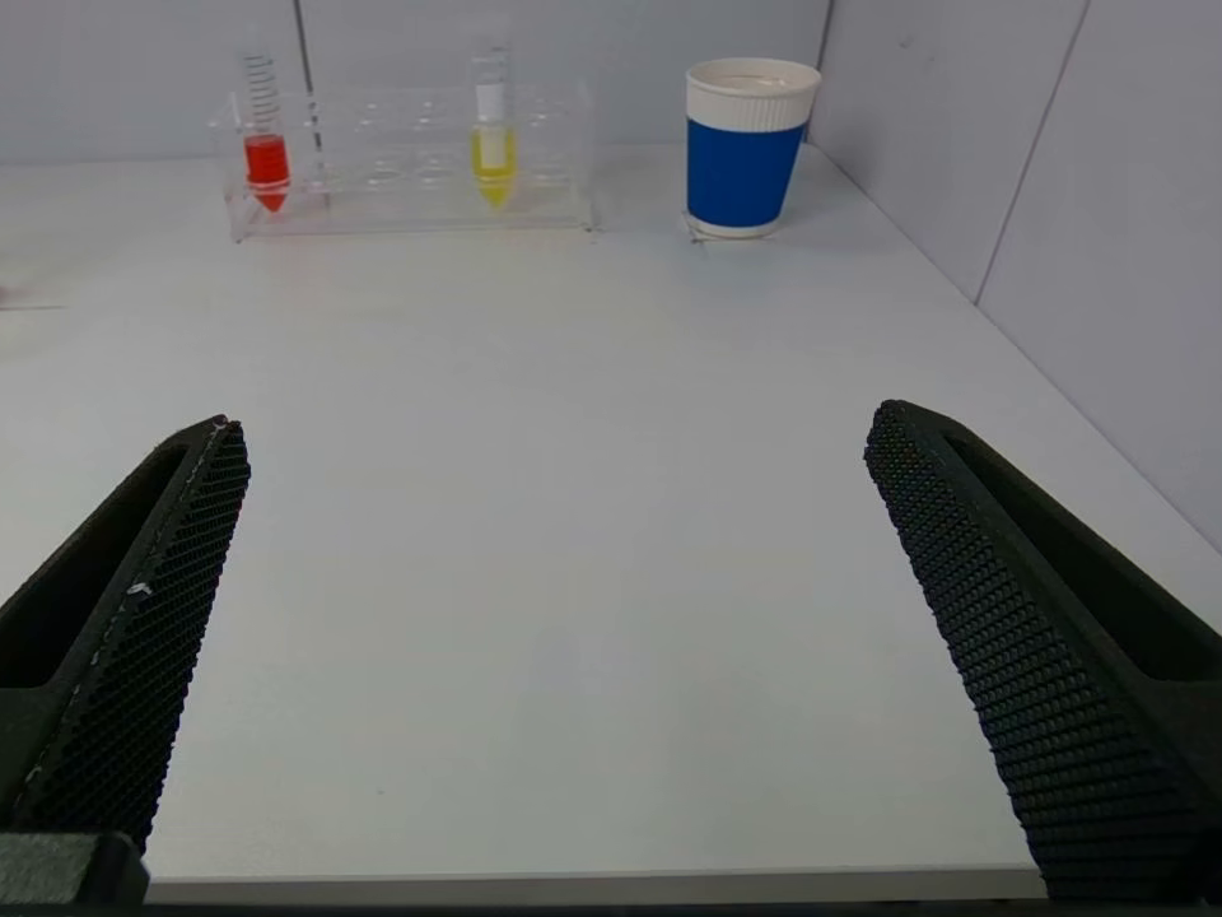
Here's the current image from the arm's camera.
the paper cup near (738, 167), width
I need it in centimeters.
6.3 centimeters
